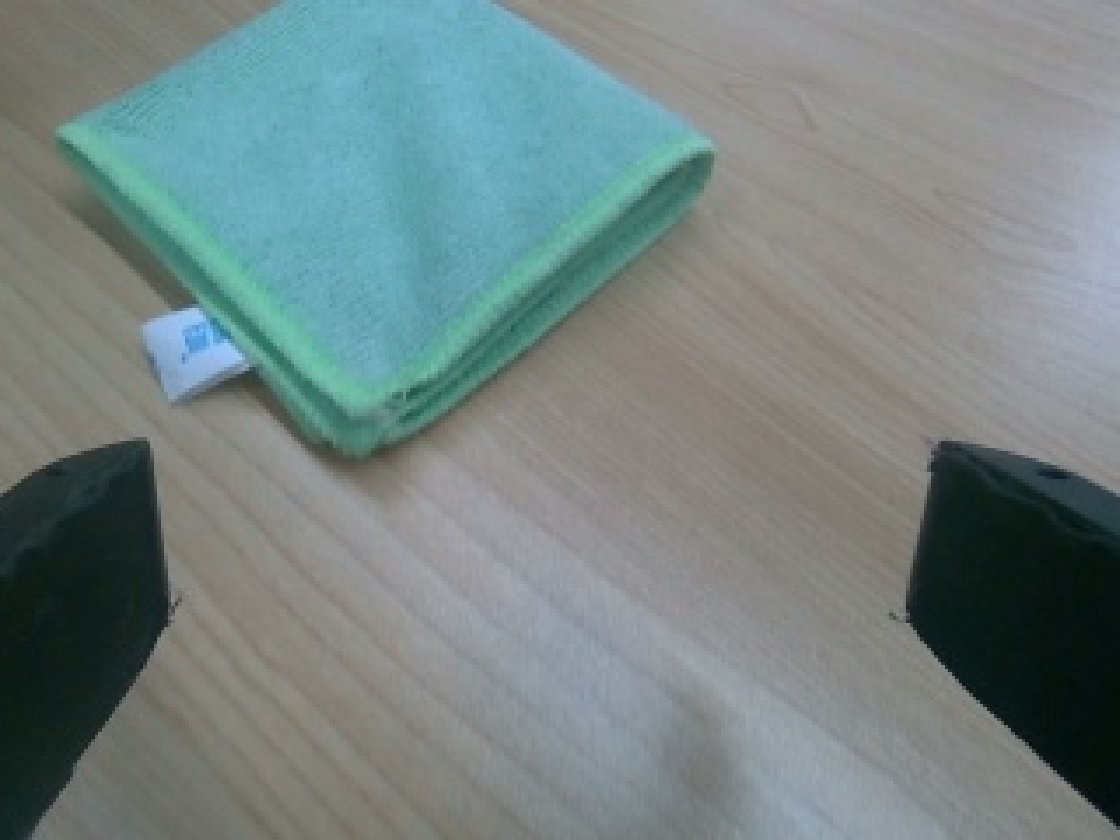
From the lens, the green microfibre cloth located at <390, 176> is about 18 centimetres away.
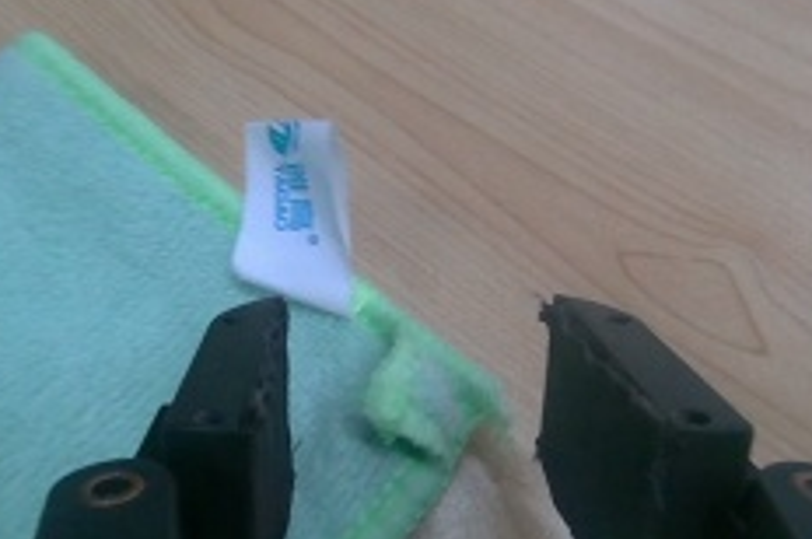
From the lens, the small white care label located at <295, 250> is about 15 centimetres away.
